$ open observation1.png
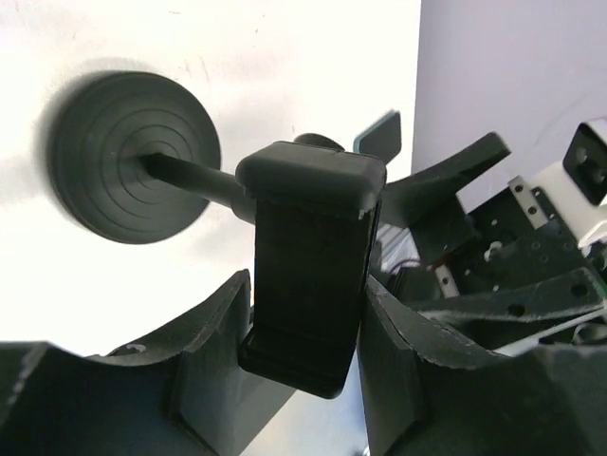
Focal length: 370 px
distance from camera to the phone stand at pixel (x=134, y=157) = 24 cm
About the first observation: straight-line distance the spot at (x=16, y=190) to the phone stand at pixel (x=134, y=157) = 7 cm
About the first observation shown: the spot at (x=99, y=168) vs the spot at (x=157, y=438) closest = the spot at (x=157, y=438)
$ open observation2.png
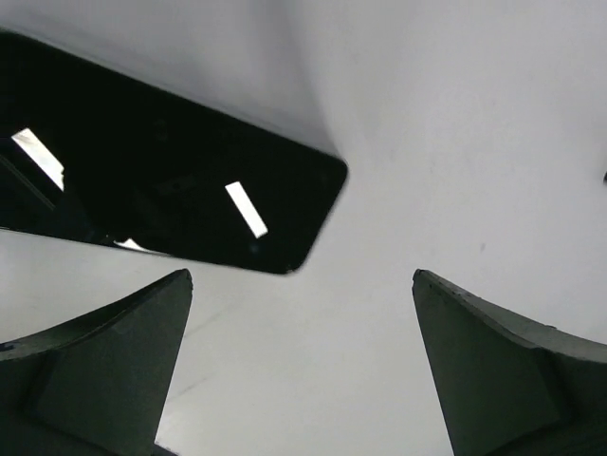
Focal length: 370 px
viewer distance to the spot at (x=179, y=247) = 17 cm
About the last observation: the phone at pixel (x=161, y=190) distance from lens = 15 cm
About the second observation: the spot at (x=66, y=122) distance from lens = 13 cm
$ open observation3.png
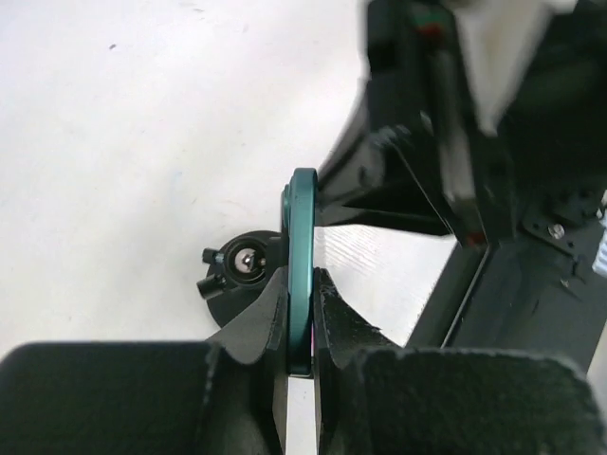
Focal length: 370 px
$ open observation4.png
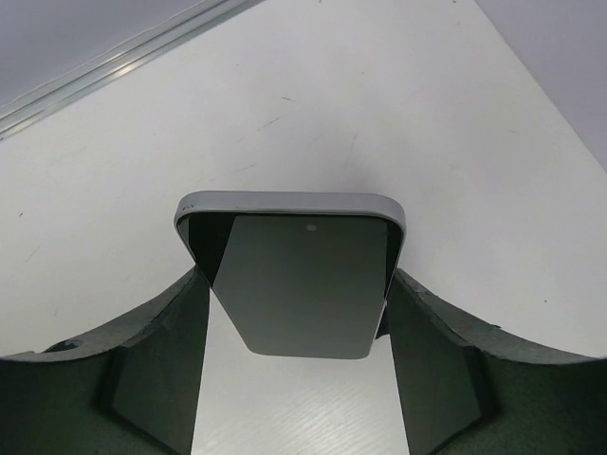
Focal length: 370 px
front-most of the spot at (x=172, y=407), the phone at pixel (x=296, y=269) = the spot at (x=172, y=407)
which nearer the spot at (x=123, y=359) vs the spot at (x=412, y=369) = the spot at (x=123, y=359)
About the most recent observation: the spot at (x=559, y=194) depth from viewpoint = 32 cm
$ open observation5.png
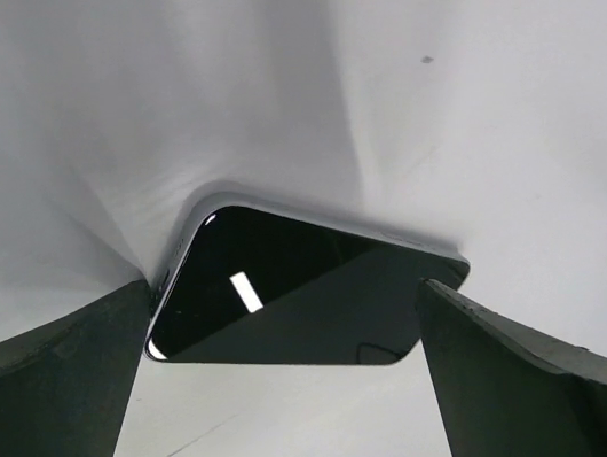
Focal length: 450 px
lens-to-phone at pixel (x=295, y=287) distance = 17 cm
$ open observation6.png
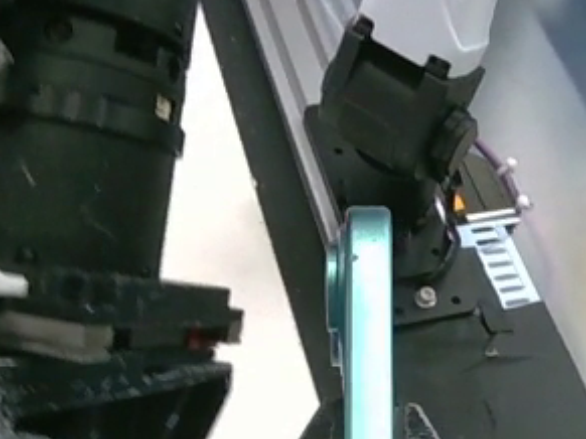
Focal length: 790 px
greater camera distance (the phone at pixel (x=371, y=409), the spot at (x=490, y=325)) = the spot at (x=490, y=325)
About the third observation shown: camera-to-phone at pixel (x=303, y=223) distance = 12 cm
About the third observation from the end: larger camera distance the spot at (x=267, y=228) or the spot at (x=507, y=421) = the spot at (x=267, y=228)
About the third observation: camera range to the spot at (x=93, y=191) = 40 cm
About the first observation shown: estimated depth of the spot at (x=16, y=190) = 20 cm
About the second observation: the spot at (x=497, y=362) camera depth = 8 cm
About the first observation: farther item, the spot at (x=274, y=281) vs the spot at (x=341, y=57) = the spot at (x=341, y=57)
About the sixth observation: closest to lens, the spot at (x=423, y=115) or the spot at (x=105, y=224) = the spot at (x=105, y=224)
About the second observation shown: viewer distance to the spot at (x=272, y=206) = 18 cm
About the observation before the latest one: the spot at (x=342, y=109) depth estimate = 14 cm
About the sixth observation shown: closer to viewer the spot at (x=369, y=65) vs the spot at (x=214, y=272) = the spot at (x=369, y=65)
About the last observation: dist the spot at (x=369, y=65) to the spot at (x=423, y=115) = 4 cm
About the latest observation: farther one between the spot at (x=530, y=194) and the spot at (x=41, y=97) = the spot at (x=530, y=194)
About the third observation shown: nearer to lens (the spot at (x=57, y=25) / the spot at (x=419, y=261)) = the spot at (x=419, y=261)
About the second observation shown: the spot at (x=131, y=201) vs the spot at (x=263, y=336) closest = the spot at (x=131, y=201)
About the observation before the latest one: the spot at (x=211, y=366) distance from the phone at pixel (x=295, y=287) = 5 cm
